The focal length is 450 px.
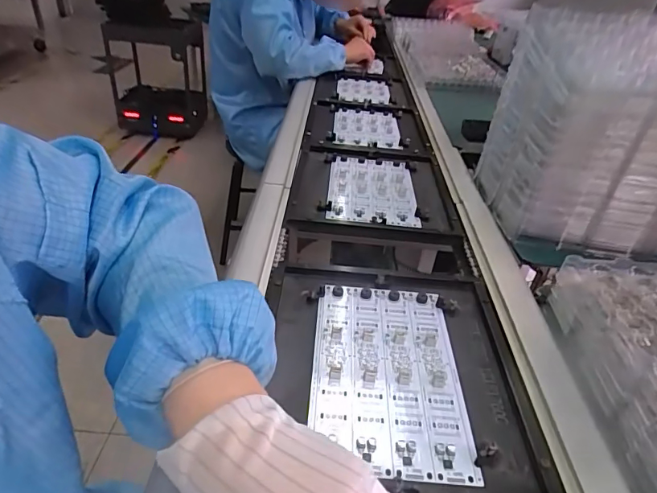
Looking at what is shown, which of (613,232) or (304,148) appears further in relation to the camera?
(304,148)

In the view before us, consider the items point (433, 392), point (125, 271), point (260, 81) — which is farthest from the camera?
point (260, 81)

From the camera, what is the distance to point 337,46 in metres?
1.223

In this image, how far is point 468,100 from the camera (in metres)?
1.238

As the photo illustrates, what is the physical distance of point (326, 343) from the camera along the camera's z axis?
42.4 centimetres

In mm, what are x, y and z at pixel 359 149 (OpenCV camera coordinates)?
(58, -177, 824)

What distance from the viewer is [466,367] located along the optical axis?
41.6 centimetres

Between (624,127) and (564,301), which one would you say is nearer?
(564,301)

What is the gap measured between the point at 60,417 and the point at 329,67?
3.896 ft

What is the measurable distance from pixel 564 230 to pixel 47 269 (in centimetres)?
56.4

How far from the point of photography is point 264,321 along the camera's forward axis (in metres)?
0.281

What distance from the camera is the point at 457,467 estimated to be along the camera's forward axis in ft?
1.081

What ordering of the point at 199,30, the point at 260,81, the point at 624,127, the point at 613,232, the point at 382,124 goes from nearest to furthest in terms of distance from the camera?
the point at 624,127 → the point at 613,232 → the point at 382,124 → the point at 260,81 → the point at 199,30

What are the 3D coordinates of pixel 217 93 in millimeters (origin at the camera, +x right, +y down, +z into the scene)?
(-361, -496, 1458)

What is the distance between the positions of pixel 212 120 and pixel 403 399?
8.354 ft

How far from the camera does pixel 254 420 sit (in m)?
0.231

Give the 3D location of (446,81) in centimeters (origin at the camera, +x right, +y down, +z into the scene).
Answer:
(32.1, -44.7, 122.1)

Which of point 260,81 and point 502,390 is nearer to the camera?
point 502,390

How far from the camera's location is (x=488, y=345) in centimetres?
43.9

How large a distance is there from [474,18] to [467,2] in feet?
0.280

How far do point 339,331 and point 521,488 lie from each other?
195 mm

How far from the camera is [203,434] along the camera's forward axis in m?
0.218

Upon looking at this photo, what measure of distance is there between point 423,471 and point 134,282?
245mm
